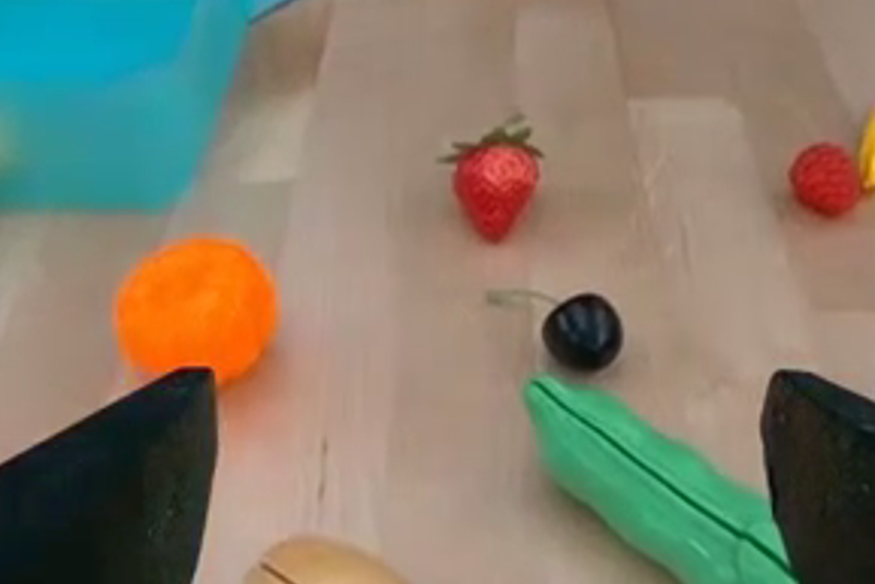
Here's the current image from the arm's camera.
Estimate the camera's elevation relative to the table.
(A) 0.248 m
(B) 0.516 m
(A) 0.248 m
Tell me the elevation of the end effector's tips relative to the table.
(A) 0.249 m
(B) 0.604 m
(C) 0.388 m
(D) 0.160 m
(D) 0.160 m
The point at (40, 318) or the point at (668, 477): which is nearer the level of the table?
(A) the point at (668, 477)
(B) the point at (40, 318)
(B) the point at (40, 318)
